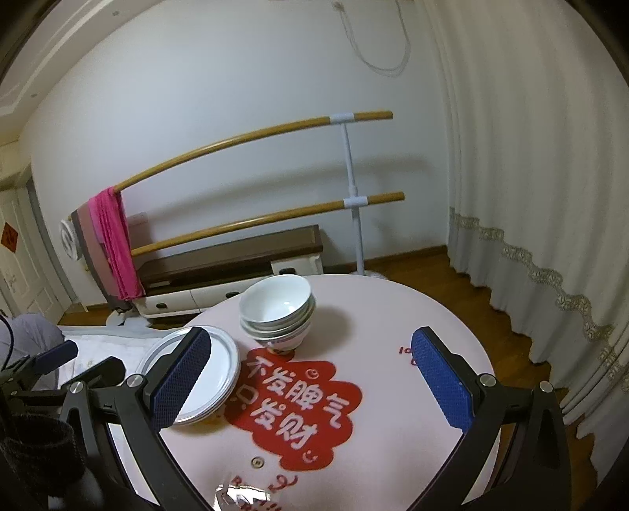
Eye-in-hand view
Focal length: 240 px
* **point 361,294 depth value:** 18 inches
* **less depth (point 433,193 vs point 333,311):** Point 333,311
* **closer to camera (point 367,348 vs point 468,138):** Point 367,348
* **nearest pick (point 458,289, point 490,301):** Point 490,301
